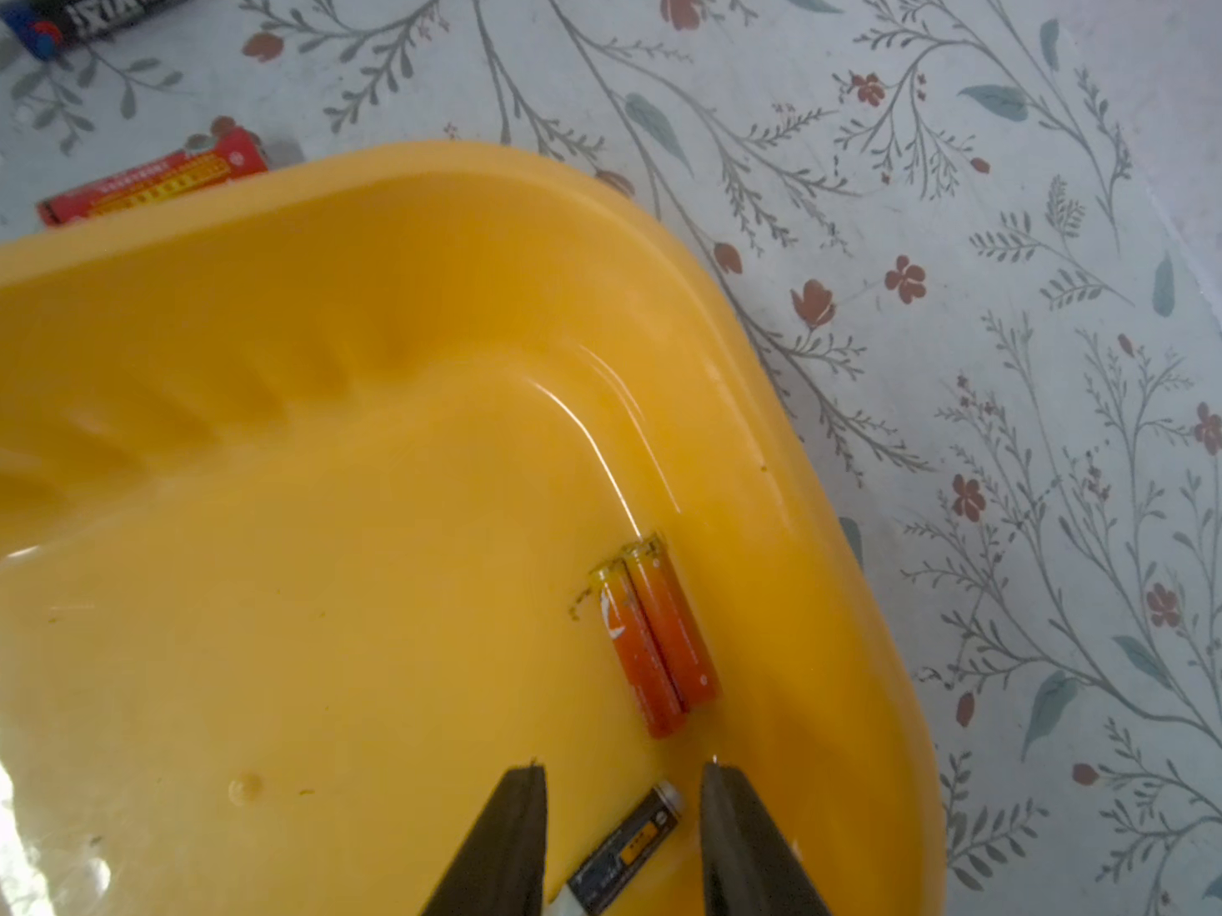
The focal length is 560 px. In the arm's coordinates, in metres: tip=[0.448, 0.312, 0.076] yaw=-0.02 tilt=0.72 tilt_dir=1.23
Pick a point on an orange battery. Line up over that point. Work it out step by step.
Orange battery: pixel (681, 645)
Spot straight below the gripper: (570, 735)
Offset right in the picture ≈ 0.027 m
Offset up in the picture ≈ 0.022 m
Picture right, in the arm's axes = (cos(yaw), sin(yaw)) = (cos(-0.02), sin(-0.02)) = (1.000, -0.020)
Picture up, in the arm's axes = (-sin(yaw), cos(yaw)) = (0.020, 1.000)
Move = offset right * picture right + offset up * picture up = 0.027 * (1.000, -0.020) + 0.022 * (0.020, 1.000) = (0.027, 0.021) m
New position = tip + move = (0.448, 0.312) + (0.027, 0.021) = (0.475, 0.333) m
Length of the move = sqrt(0.027^2 + 0.021^2) = 0.034 m
Lined up to begin with (within 0.02 m)? 0.034 >= 0.02, so no
